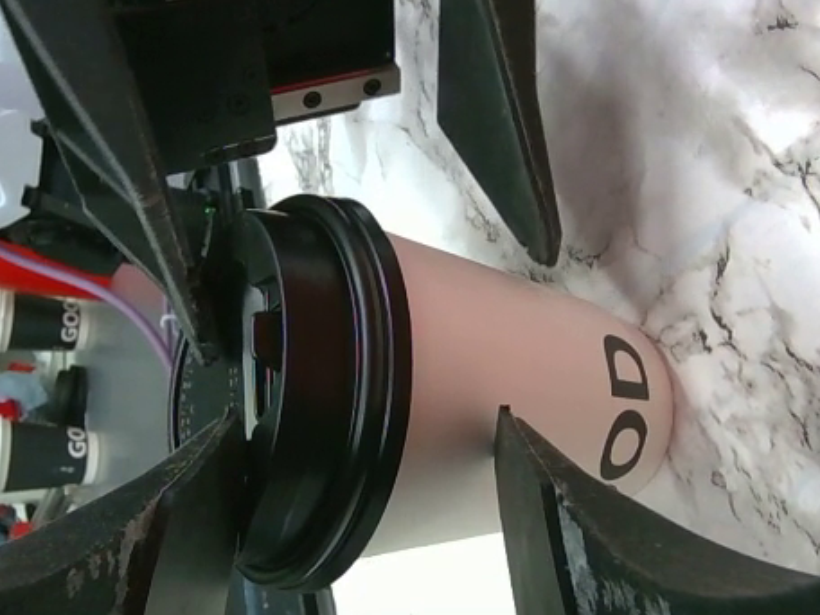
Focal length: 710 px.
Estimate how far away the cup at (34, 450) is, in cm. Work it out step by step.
Physical size ~ 7.1 cm
Edge pixels: (34, 423), (34, 488)
Size in pixels = 488 - 423 = 65 px
Depth = focal length * physical size / size in pixels = 710 * 7.1 / 65 = 77.6 cm
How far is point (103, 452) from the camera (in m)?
0.787
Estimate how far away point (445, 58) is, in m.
0.207
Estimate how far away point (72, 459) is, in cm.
79.8
